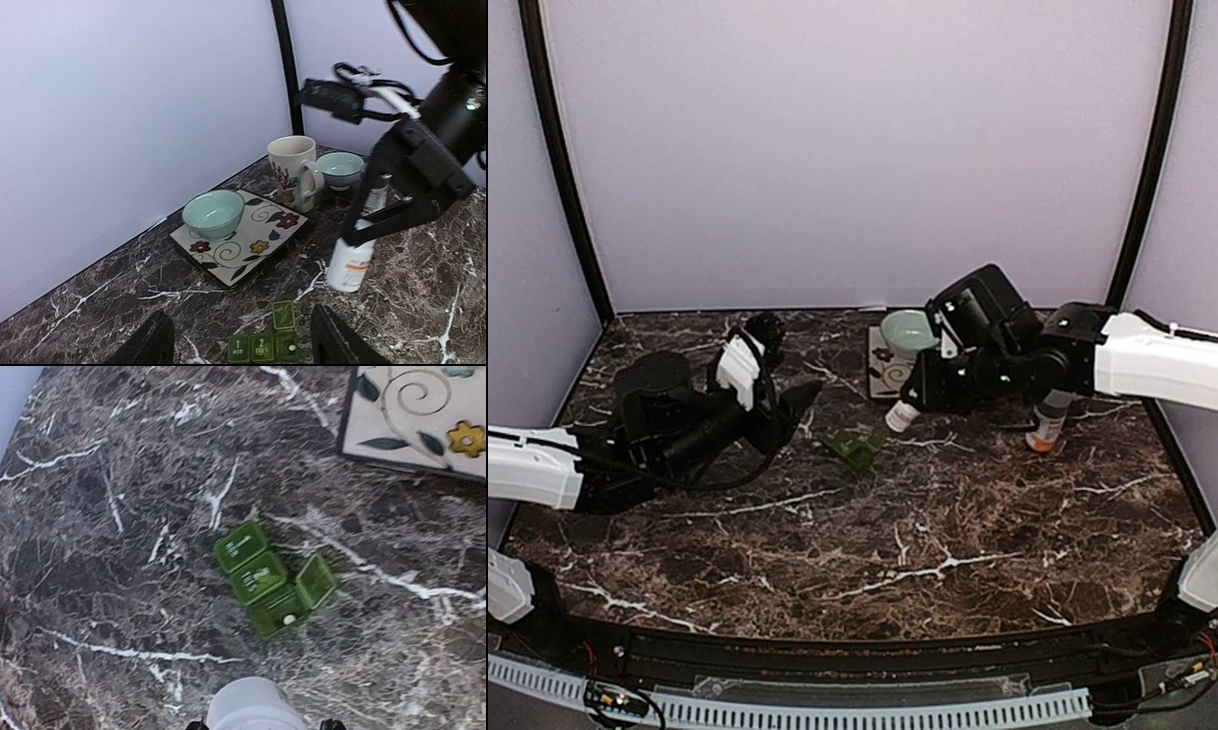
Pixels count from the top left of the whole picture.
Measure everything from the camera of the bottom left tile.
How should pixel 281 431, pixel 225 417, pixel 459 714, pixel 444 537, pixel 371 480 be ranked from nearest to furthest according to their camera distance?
pixel 459 714, pixel 444 537, pixel 371 480, pixel 281 431, pixel 225 417

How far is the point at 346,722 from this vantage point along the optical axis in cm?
24.5

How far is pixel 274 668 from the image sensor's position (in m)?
0.279

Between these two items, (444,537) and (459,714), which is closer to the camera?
(459,714)

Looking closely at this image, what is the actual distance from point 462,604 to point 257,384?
0.274 metres

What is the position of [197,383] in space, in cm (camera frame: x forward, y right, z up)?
(38.5, -5.2, 18.2)

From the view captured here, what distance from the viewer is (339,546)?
0.916 ft

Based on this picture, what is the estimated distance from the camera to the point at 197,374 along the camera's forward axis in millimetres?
389

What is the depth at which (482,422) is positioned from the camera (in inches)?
9.45

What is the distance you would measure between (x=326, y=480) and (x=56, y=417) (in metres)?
0.431

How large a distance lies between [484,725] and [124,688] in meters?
0.312

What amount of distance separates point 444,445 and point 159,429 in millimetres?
288

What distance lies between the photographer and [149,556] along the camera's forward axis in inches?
13.98

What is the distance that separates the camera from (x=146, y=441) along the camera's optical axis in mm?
395

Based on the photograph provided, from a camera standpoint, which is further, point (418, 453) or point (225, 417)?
point (225, 417)

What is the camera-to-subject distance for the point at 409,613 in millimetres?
246

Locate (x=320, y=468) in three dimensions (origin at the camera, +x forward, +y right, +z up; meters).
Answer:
(0.301, 0.063, 0.065)

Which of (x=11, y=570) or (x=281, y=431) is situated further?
(x=11, y=570)

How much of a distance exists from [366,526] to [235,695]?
19.4 cm

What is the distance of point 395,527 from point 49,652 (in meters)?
0.392

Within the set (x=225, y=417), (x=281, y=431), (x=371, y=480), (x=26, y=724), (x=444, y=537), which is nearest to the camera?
(x=444, y=537)

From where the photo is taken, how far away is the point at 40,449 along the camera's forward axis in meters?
0.499

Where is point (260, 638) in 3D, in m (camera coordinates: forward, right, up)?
(0.290, 0.013, -0.071)
